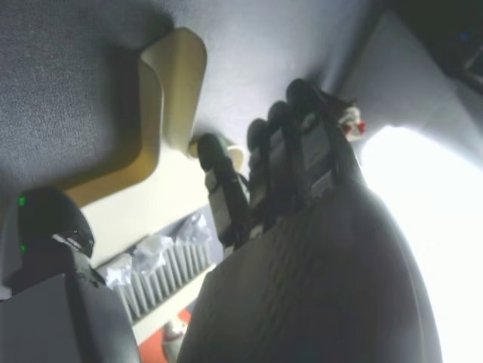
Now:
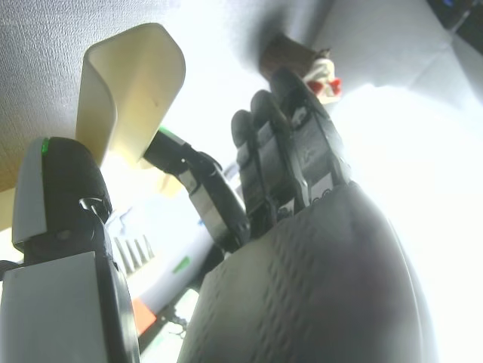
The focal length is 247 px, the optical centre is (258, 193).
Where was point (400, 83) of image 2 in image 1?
[414, 124]
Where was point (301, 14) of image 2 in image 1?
[332, 73]
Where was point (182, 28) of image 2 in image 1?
[255, 92]
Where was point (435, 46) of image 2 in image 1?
[442, 96]
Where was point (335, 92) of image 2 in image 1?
[361, 132]
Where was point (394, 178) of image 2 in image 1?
[413, 203]
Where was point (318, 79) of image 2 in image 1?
[348, 123]
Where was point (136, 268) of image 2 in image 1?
[195, 276]
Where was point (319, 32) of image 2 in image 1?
[345, 84]
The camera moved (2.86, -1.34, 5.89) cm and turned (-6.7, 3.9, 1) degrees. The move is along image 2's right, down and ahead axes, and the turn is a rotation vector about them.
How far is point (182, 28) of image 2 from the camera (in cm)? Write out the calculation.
In image 1: (255, 92)
Lens distortion: small
Without the rotation = (255, 92) rotated by (6.7, -3.9, -1) degrees = (235, 56)
Parallax in x = 235 − 182 = 53 px
Pixels from centre = 235 − 258 = -23 px
Depth = (focal length × move right − pixels from centre × move ahead) ÷ parallax = (247 × 2.86 − (-23) × 5.89) ÷ 53 = (706.42 − (-135.47)) ÷ 53 = 841.89 ÷ 53 = 15.9 cm
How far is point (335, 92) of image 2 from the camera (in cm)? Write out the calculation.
In image 1: (361, 132)
Lens distortion: small
Without the rotation = (361, 132) rotated by (6.7, -3.9, -1) degrees = (344, 101)
Parallax in x = 344 − 335 = 9 px, too small to triangulate
Estimated depth ≈ 24.6 cm
